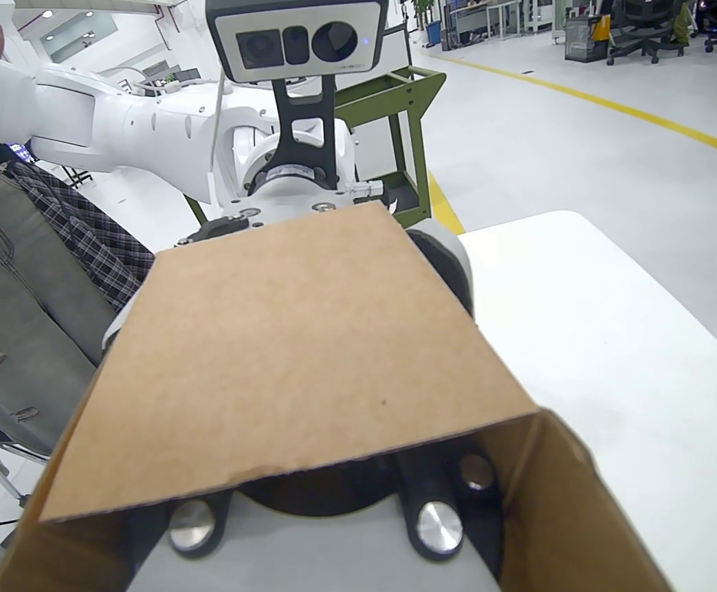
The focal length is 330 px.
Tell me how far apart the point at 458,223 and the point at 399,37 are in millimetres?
802

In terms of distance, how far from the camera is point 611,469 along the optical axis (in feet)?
0.846

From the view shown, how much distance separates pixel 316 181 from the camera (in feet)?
0.656

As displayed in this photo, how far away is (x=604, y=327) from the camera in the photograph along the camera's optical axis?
34.8 cm

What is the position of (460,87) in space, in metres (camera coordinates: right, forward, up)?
(0.962, 3.098, 1.988)

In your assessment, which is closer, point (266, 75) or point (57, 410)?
point (266, 75)

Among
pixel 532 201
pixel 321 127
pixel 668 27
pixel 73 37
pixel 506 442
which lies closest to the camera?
pixel 506 442

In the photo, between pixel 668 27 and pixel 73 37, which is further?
pixel 73 37

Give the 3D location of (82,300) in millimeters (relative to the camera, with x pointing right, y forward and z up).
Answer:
(-518, 563, -6)

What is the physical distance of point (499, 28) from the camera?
413.1 centimetres

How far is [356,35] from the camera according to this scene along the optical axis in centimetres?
12.0

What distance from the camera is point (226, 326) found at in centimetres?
8.3

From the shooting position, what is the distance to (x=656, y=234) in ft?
3.899

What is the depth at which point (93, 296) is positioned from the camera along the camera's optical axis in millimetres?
578

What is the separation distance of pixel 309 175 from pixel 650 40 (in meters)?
3.749

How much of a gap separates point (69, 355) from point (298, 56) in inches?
27.65

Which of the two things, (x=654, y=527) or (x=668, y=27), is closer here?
(x=654, y=527)

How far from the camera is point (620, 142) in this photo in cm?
170.7

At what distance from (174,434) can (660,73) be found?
3506 mm

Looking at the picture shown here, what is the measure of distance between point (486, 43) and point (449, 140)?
3058 mm

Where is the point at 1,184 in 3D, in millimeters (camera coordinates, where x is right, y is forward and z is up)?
(-567, 442, 177)

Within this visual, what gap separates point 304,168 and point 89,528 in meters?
0.193

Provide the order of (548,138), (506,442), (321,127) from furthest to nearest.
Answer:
(548,138) > (321,127) > (506,442)
